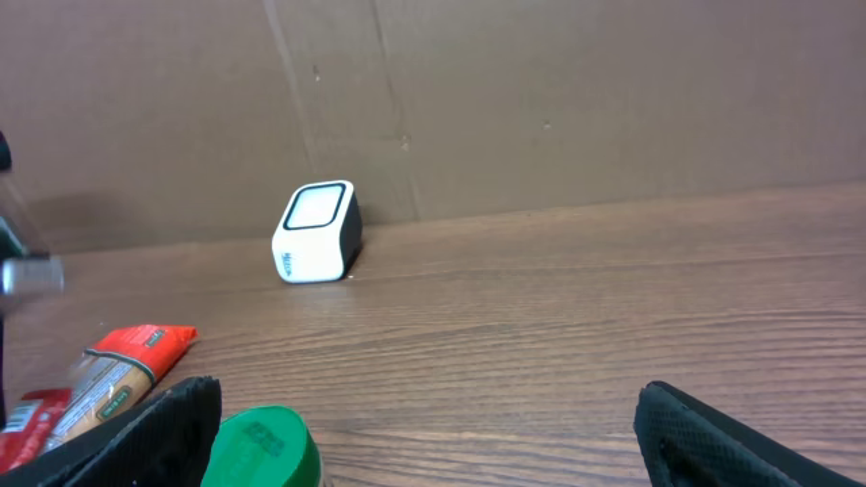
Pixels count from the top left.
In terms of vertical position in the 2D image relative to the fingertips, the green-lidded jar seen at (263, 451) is further down.
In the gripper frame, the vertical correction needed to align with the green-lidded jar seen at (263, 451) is 11.4 centimetres down.
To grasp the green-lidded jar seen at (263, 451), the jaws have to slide left.
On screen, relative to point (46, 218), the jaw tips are lower.
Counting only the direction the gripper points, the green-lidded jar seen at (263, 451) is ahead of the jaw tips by 8.2 centimetres.
